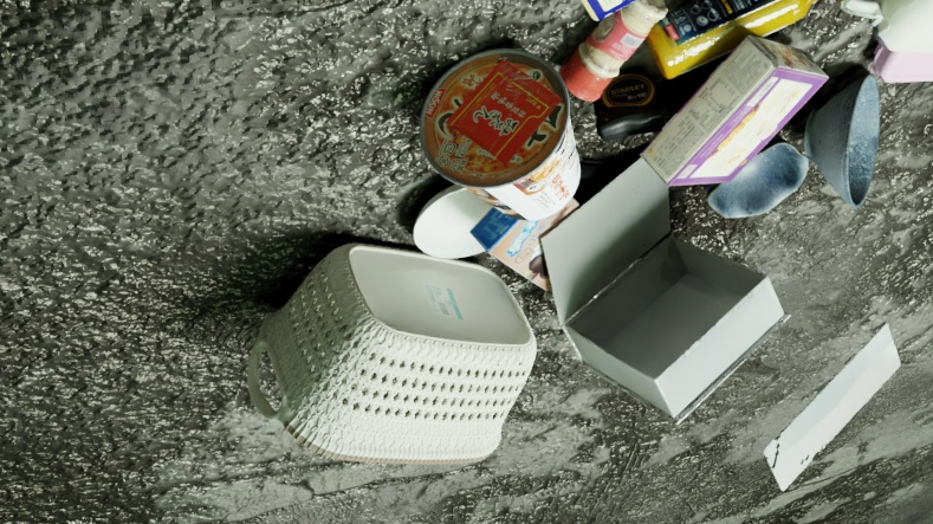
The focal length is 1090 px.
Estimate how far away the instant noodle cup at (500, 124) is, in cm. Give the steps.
Endpoints: (520, 49), (520, 216)
Physical size ≈ 14.1 cm
Size in pixels = 216 − 49 = 167 px
Depth = focal length × physical size ÷ size in pixels = 1090 × 14.1 ÷ 167 = 92.0 cm
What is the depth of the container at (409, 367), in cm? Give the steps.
Endpoints: (250, 353), (537, 353)
Physical size ≈ 26.9 cm
Size in pixels = 537 − 250 = 287 px
Depth = focal length × physical size ÷ size in pixels = 1090 × 26.9 ÷ 287 = 102.2 cm
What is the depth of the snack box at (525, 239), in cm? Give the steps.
Endpoints: (471, 233), (579, 205)
Physical size ≈ 10.6 cm
Size in pixels = √((579 − 471)² + (233 − 205)²) = 112 px
Depth = focal length × physical size ÷ size in pixels = 1090 × 10.6 ÷ 112 = 103.2 cm
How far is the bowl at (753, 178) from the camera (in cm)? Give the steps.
Endpoints: (720, 216), (801, 152)
Physical size ≈ 10.5 cm
Size in pixels = √((801 − 720)² + (216 − 152)²) = 103 px
Depth = focal length × physical size ÷ size in pixels = 1090 × 10.5 ÷ 103 = 111.1 cm
